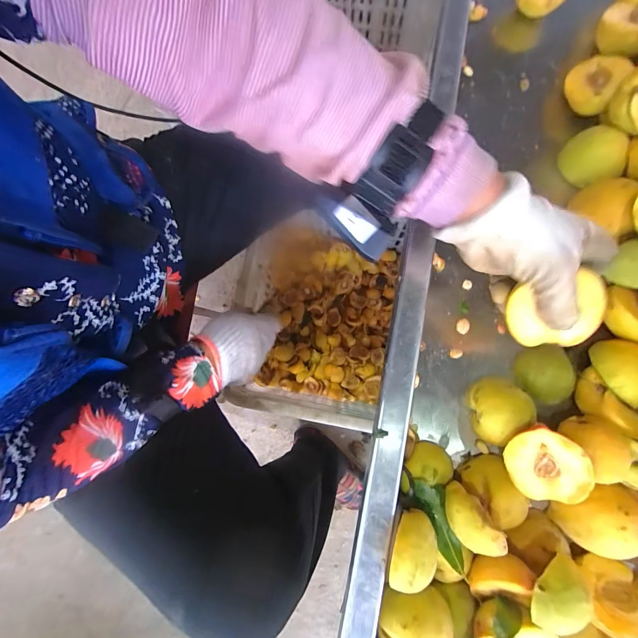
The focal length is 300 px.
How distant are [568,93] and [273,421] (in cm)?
76.7

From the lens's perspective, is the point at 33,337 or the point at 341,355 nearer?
the point at 33,337

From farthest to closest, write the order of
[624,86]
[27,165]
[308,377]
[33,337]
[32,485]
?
[308,377] > [624,86] > [32,485] > [27,165] > [33,337]

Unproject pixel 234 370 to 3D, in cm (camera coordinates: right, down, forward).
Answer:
(-9.9, 6.1, 35.6)

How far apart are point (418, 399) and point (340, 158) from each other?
0.800 feet

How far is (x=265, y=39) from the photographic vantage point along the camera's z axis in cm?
17.0

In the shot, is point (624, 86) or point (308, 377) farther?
point (308, 377)

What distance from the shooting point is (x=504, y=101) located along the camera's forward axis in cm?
40.0

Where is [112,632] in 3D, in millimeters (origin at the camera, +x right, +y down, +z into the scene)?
(-467, 709, 683)

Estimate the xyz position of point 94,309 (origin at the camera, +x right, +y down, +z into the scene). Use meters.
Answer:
(-0.187, -0.008, 0.251)

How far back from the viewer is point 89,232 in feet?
0.801

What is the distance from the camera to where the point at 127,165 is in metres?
0.357

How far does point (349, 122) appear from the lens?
0.193m

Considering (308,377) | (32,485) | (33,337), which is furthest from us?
(308,377)

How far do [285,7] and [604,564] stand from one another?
494 mm

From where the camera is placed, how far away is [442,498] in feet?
0.934

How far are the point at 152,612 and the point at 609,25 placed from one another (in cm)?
131.2

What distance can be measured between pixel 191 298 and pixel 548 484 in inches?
19.63

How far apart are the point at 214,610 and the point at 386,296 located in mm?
586

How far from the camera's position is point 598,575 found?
26.9 cm

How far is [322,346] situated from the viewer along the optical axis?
24.99 inches

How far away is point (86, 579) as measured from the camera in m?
0.705

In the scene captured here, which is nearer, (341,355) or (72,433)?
(72,433)
